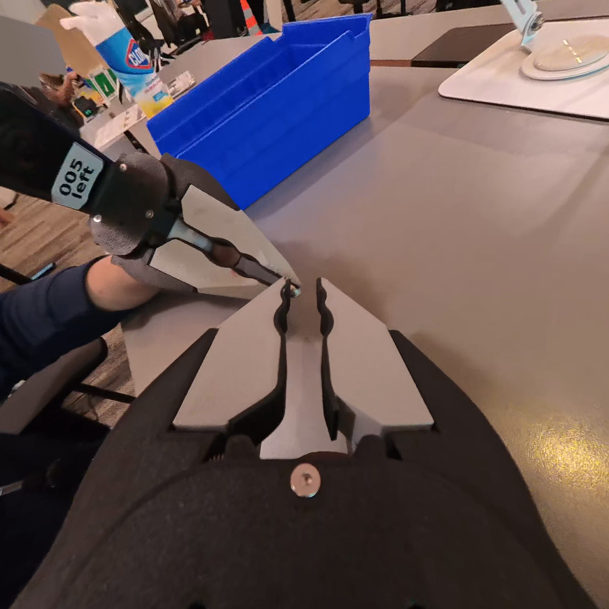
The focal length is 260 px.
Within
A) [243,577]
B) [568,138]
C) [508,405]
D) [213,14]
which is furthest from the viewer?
[213,14]

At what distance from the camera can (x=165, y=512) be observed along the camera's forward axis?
45mm

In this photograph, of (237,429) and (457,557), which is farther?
(237,429)

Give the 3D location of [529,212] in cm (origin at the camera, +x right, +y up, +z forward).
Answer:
(18.8, 7.7, 21.4)

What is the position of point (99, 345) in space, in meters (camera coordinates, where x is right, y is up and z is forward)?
(-0.345, -0.070, 0.431)

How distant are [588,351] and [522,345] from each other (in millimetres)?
31

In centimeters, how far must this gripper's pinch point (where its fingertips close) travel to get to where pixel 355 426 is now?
9.8

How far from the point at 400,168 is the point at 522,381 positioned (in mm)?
251

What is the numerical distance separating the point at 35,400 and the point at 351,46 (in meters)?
0.666

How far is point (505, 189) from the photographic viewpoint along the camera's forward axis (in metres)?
0.234

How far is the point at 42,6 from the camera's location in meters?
4.033

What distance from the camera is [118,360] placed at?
1.446 metres

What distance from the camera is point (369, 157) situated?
32.9 centimetres

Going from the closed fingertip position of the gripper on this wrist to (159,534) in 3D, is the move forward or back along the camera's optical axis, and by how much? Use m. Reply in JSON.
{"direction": "back", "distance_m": 0.110}

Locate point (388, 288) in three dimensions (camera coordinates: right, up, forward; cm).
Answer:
(7.3, 1.4, 22.4)

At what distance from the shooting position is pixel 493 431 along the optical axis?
6.2 cm

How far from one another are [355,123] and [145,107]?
0.578 metres

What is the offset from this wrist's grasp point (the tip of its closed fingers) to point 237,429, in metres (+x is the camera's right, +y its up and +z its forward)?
(-0.016, -0.046, -0.089)

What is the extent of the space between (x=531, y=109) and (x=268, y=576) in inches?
16.57

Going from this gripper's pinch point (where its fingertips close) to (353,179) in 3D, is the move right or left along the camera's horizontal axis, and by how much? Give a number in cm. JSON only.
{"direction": "right", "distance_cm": 6.1}

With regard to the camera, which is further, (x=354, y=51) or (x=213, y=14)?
(x=213, y=14)

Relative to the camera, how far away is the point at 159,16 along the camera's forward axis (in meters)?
3.916

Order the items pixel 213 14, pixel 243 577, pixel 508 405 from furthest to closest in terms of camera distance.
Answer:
pixel 213 14, pixel 508 405, pixel 243 577

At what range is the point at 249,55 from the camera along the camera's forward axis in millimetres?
415

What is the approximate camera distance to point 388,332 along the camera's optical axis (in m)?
0.094

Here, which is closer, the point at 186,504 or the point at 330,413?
the point at 186,504

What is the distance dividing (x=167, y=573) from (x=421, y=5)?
4.007 meters
